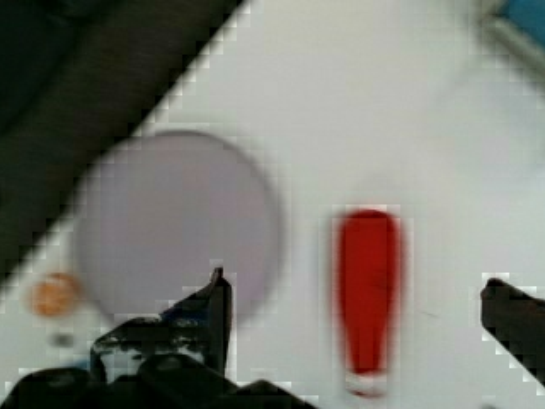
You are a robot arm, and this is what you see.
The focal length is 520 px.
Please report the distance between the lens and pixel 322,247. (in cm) Roughly 54.8 centimetres.
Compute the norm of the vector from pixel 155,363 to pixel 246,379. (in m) Roughly 0.459 metres.
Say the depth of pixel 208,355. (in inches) Roughly 4.4 inches.
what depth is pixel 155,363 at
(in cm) Roughly 10.2 centimetres.
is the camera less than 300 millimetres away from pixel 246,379 No.
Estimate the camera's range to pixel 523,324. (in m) Roughly 0.150 metres.
